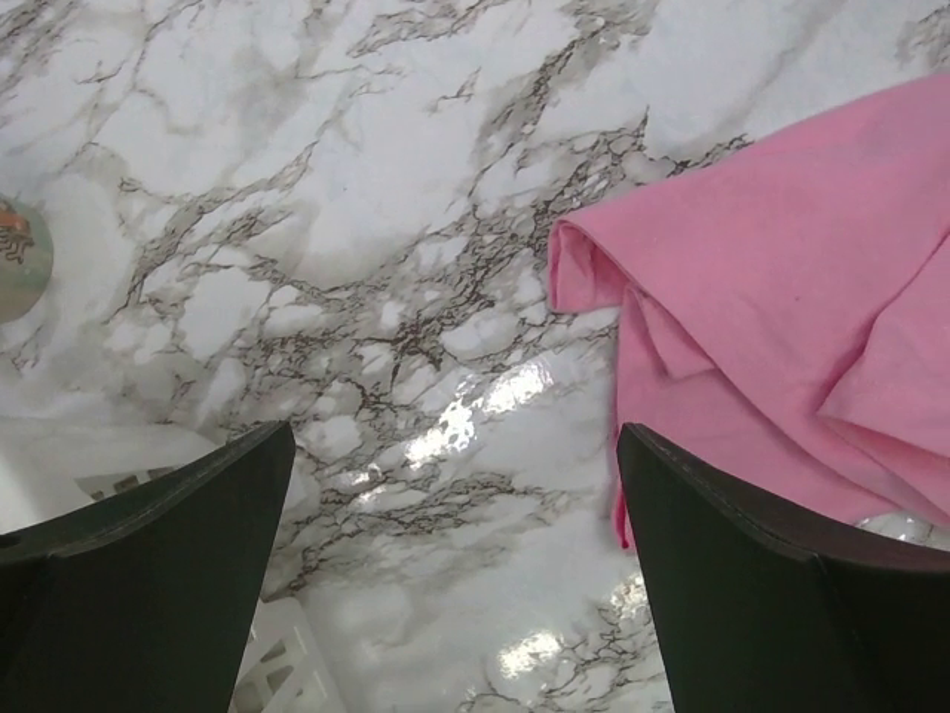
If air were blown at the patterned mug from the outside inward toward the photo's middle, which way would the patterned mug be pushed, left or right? right
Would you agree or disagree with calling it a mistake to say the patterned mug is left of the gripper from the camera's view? disagree
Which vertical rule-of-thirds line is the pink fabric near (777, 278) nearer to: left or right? right
